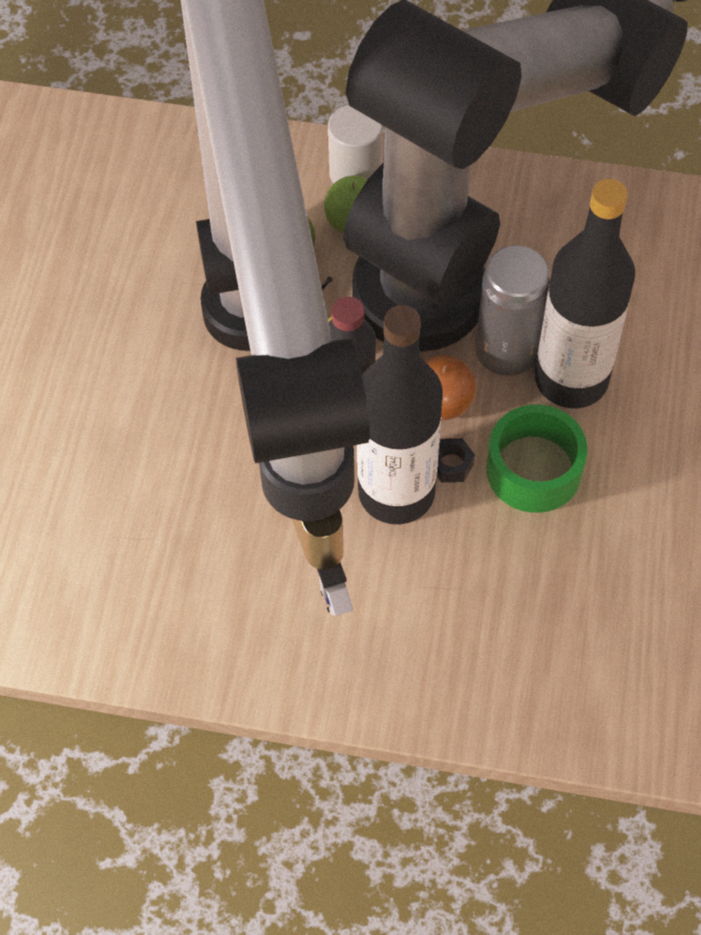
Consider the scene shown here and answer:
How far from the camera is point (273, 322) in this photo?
3.731 feet

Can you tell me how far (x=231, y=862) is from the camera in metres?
2.077

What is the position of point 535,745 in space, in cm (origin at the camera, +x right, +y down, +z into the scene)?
(16.7, 25.2, 150.9)

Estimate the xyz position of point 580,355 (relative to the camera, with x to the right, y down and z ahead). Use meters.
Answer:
(0.220, -0.107, 1.589)

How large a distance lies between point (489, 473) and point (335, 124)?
415mm

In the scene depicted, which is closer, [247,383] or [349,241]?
[247,383]

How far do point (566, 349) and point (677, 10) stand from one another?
4.462 feet

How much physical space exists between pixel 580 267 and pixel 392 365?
0.214 m

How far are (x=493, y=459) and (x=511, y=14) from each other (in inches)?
53.90

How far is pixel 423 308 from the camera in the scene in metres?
1.689

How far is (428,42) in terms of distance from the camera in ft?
4.650

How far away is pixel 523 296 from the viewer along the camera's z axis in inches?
61.76

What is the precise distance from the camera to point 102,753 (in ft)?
7.039

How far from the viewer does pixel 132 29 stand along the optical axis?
273.2cm

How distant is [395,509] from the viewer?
62.55 inches

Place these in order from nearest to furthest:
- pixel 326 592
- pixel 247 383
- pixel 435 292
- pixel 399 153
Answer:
pixel 247 383 → pixel 326 592 → pixel 399 153 → pixel 435 292

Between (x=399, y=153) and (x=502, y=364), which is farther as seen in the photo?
(x=502, y=364)

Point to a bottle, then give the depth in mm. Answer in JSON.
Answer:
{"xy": [586, 305], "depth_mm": 1515}
